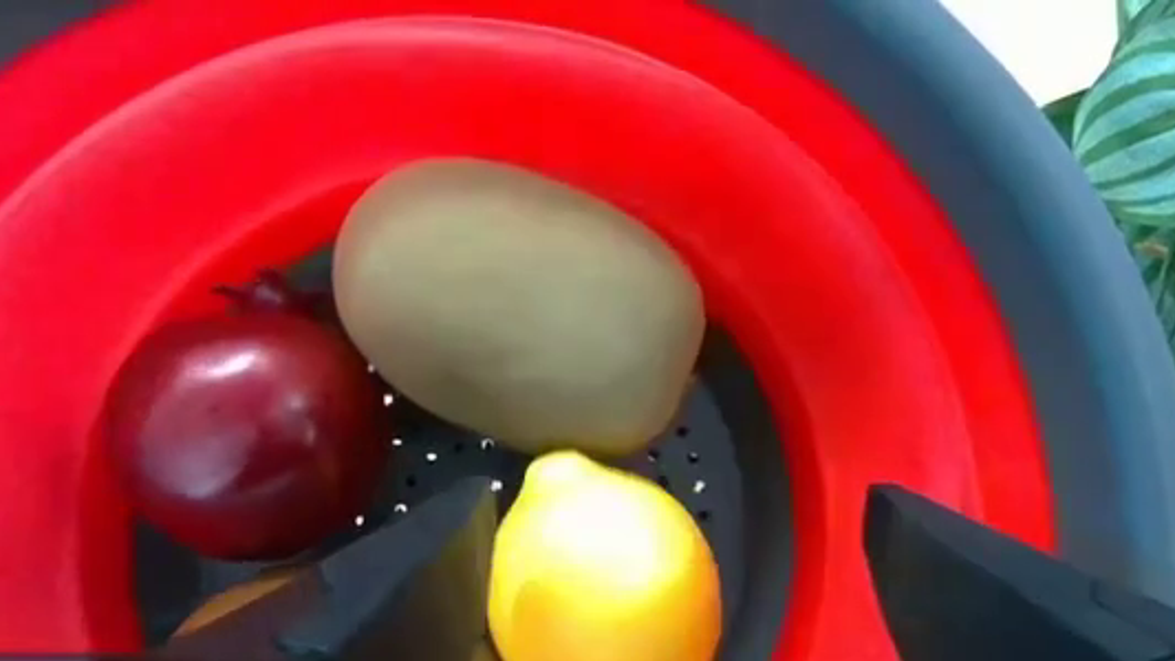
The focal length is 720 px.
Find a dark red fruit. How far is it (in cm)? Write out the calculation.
Position in the image: (239, 430)
Edge pixels: (137, 514), (354, 351)
Apparent size = sqrt((354 - 137)^2 + (514 - 351)^2) = 271 px
Physical size ≈ 4.4 cm
Distance = focal length * physical size / apparent size = 720 * 4.4 / 271 = 11.7 cm
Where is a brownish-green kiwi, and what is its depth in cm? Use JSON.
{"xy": [519, 302], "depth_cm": 11.8}
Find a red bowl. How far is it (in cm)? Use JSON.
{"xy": [834, 331], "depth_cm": 12.9}
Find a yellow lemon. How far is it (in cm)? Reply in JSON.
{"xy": [602, 593], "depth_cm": 11.5}
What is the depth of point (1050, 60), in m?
0.347
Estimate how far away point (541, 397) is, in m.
0.121
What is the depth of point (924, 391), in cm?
11.8
